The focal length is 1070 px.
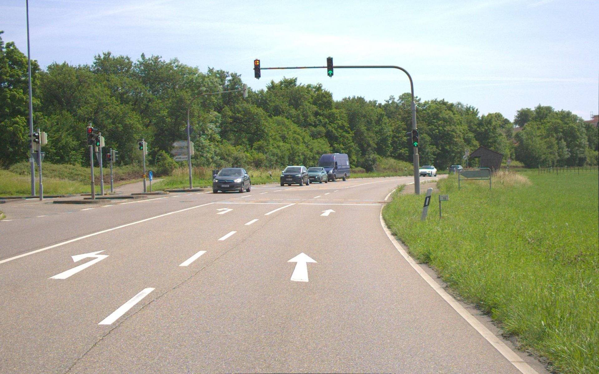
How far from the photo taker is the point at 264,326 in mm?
10443

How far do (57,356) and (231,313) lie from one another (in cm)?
279

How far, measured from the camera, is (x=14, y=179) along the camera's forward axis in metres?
79.3

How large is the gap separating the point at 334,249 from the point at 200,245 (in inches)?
107

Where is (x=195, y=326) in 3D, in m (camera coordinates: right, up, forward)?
(-0.99, -1.39, 10.42)

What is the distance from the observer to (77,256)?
60.3 ft

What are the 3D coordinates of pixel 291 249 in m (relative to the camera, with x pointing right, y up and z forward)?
(-0.10, -1.23, 20.13)

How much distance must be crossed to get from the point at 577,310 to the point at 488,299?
1.81m

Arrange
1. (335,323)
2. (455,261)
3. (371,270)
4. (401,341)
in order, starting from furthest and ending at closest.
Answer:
(371,270)
(455,261)
(335,323)
(401,341)

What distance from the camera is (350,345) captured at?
9.33 meters

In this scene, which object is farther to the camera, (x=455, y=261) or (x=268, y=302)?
(x=455, y=261)

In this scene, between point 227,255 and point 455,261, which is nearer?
point 455,261

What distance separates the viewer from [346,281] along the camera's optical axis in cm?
1467

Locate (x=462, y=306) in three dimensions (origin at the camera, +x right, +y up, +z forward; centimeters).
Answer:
(188, -139, 1215)

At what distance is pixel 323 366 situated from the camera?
833 centimetres

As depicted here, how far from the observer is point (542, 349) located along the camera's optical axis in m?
9.01

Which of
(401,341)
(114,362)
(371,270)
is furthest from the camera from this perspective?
(371,270)

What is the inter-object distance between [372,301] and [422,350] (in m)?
3.43

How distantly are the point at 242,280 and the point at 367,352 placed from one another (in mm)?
5700

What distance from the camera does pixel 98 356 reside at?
8777mm

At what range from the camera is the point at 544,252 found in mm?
16840

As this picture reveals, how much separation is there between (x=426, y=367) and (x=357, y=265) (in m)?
8.76

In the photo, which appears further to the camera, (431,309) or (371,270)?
(371,270)
